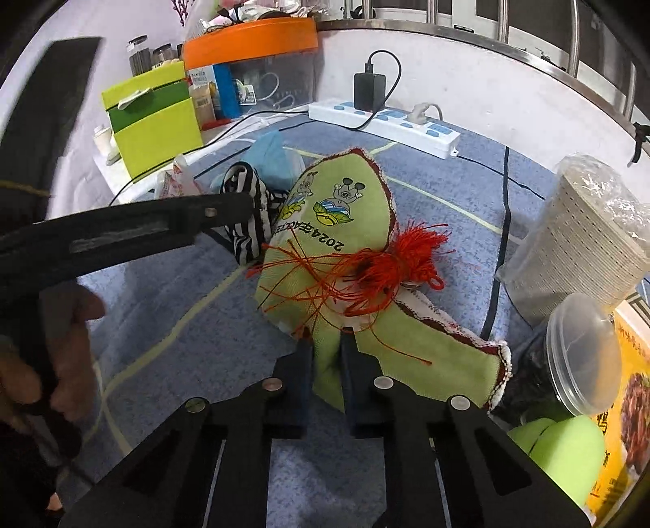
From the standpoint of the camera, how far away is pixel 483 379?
0.304 feet

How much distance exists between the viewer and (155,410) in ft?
0.356

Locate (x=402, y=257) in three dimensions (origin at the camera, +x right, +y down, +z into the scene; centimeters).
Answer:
(4.8, -0.9, 14.6)

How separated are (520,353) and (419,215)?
0.461 ft

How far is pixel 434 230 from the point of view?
193 millimetres

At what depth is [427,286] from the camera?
15.7cm

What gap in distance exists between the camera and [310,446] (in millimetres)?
102

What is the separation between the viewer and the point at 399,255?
0.146 metres

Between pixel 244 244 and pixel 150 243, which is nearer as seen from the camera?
pixel 150 243

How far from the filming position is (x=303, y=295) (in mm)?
128

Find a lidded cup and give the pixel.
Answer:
(581, 358)

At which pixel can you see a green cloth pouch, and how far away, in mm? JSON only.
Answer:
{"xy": [337, 228], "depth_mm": 137}

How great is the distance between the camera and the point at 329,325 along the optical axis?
0.395 ft

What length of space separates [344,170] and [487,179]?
9.11 inches

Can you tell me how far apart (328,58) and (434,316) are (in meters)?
0.600

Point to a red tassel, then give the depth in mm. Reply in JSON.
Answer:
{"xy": [386, 260], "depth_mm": 139}

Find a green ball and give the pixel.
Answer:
(565, 451)

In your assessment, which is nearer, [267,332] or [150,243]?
[150,243]

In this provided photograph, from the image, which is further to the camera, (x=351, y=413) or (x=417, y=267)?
(x=417, y=267)

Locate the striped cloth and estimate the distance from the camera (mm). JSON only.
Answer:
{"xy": [260, 227], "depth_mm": 163}

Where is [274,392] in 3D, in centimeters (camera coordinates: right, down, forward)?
(-1.6, 3.9, 7.3)

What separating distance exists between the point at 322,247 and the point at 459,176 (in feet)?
0.742
